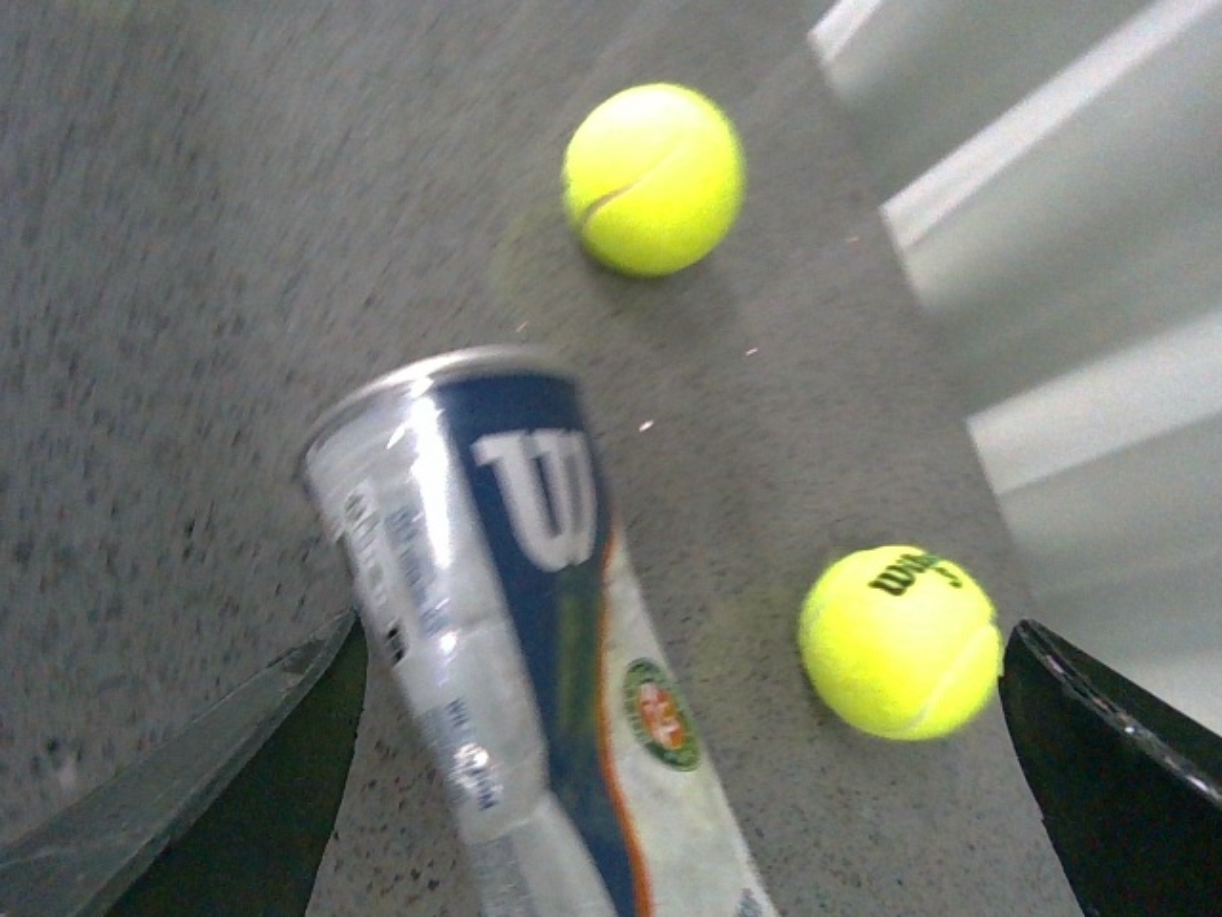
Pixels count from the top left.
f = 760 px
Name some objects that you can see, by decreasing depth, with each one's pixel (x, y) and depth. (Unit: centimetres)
yellow tennis ball: [653, 178], 26.7 cm
yellow tennis ball: [902, 642], 24.8 cm
tennis ball can: [464, 497], 14.8 cm

